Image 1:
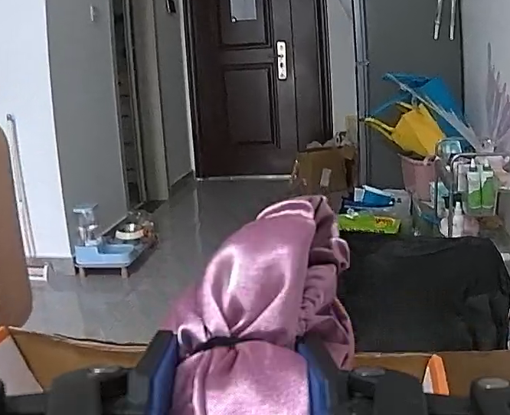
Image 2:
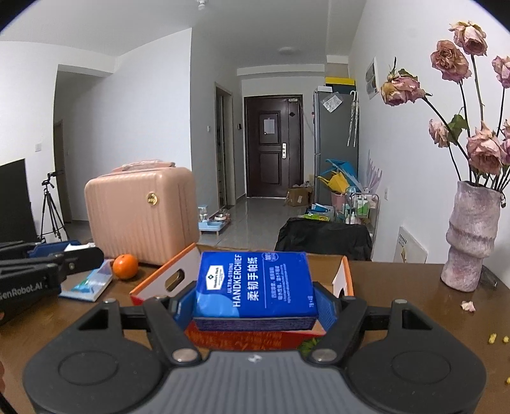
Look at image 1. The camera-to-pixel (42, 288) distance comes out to 9 ft.
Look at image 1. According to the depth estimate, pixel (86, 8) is 10 ft from the camera.
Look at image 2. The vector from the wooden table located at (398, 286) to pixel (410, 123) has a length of 4 ft.
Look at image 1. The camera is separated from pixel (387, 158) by 9 ft.
